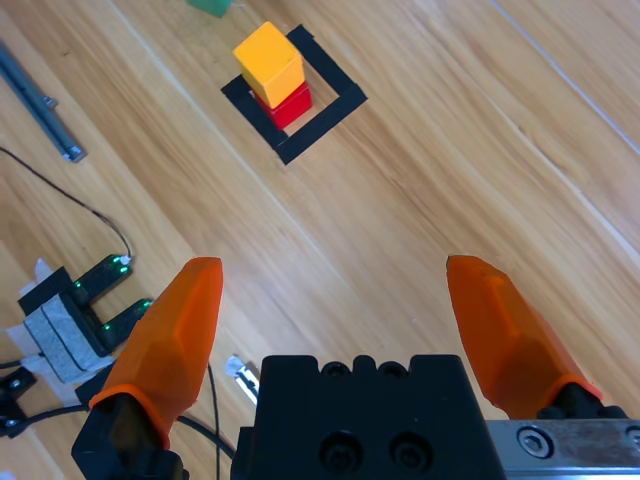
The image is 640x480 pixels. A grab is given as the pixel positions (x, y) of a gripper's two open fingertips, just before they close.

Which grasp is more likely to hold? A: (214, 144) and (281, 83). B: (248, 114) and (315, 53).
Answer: B

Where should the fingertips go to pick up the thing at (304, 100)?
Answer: [[246, 99], [302, 53]]

